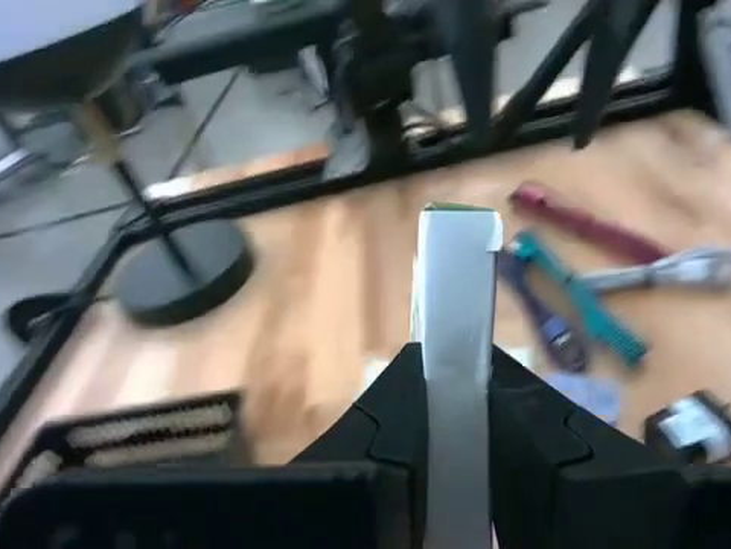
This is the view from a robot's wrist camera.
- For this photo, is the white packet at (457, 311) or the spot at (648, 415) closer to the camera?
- The white packet at (457, 311).
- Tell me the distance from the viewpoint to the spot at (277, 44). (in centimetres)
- Roughly 88.4cm.
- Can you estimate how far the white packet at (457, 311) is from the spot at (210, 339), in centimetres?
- Roughly 42.7cm.
